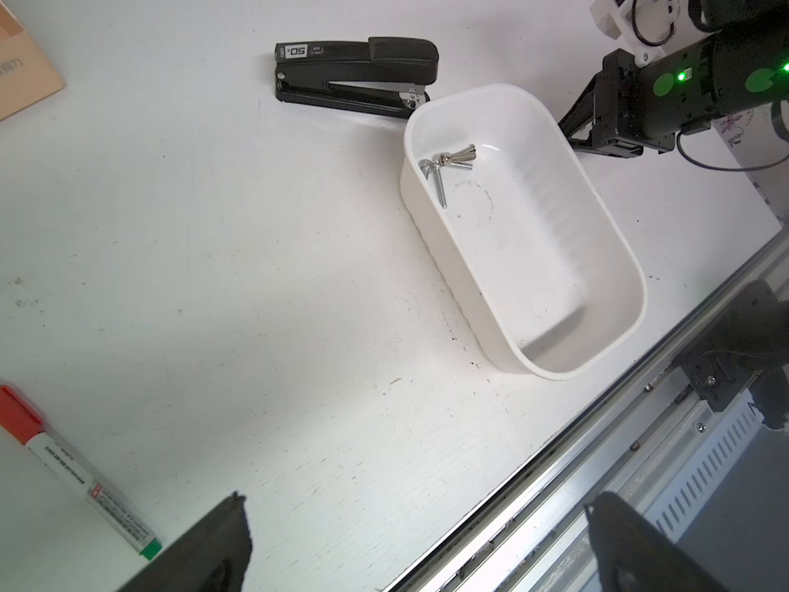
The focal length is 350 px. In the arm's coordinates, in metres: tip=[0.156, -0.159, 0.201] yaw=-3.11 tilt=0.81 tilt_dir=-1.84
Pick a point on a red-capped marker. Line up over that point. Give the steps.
Red-capped marker: pixel (68, 471)
Spot straight below the gripper: (348, 455)
Offset right in the picture ≈ -0.172 m
Offset up in the picture ≈ -0.005 m
Picture right, in the arm's axes = (cos(yaw), sin(yaw)) = (cos(-3.11), sin(-3.11)) = (-1.000, -0.032)
Picture up, in the arm's axes = (-sin(yaw), cos(yaw)) = (0.032, -1.000)
Move = offset right × picture right + offset up × picture up = -0.172 × (-1.000, -0.032) + (-0.005) × (0.032, -1.000) = (0.172, 0.011) m
New position = tip + move = (0.156, -0.159) + (0.172, 0.011) = (0.328, -0.148) m
Distance to move = √(0.172² + 0.011²) = 0.172 m
Lined up already (within 0.02 m)? 0.172 ≥ 0.02, so no
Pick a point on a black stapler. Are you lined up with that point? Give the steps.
Black stapler: pixel (356, 72)
Spot straight below the gripper: (348, 455)
Offset right in the picture ≈ -0.016 m, ignoring height (the point only appears right of the landing spot because of the viewpoint)
Offset up in the picture ≈ 0.309 m
Picture right, in the arm's axes = (cos(yaw), sin(yaw)) = (cos(-3.11), sin(-3.11)) = (-1.000, -0.032)
Picture up, in the arm's axes = (-sin(yaw), cos(yaw)) = (0.032, -1.000)
Move = offset right × picture right + offset up × picture up = -0.016 × (-1.000, -0.032) + 0.309 × (0.032, -1.000) = (0.026, -0.308) m
New position = tip + move = (0.156, -0.159) + (0.026, -0.308) = (0.182, -0.467) m
Distance to move = √(0.026² + (-0.308)²) = 0.309 m
Lined up (within 0.02 m)? 0.309 ≥ 0.02, so no
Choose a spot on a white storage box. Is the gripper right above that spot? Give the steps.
White storage box: pixel (629, 261)
Spot straight below the gripper: (348, 455)
Offset right in the picture ≈ 0.239 m
Offset up in the picture ≈ 0.157 m
Picture right, in the arm's axes = (cos(yaw), sin(yaw)) = (cos(-3.11), sin(-3.11)) = (-1.000, -0.032)
Picture up, in the arm's axes = (-sin(yaw), cos(yaw)) = (0.032, -1.000)
Move = offset right × picture right + offset up × picture up = 0.239 × (-1.000, -0.032) + 0.157 × (0.032, -1.000) = (-0.234, -0.165) m
New position = tip + move = (0.156, -0.159) + (-0.234, -0.165) = (-0.078, -0.324) m
Distance to move = √((-0.234)² + (-0.165)²) = 0.286 m
Lined up (within 0.02 m)? 0.286 ≥ 0.02, so no
